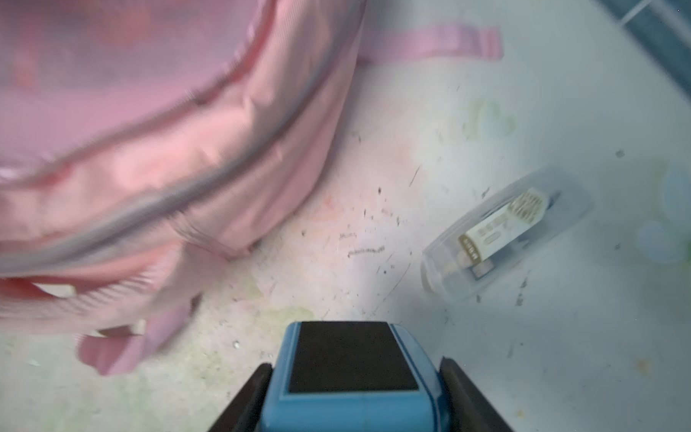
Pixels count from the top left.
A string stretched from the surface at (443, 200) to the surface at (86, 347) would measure 26.0 centimetres.
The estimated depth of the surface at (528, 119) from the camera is 21.7 centimetres.
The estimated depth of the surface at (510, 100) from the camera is 22.0 centimetres.
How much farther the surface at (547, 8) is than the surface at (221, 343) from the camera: 5.3 centimetres.
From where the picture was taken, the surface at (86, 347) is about 16.2 centimetres away.
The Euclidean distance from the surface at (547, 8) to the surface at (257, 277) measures 33.2 centimetres.
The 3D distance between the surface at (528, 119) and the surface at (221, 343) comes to 29.4 centimetres.
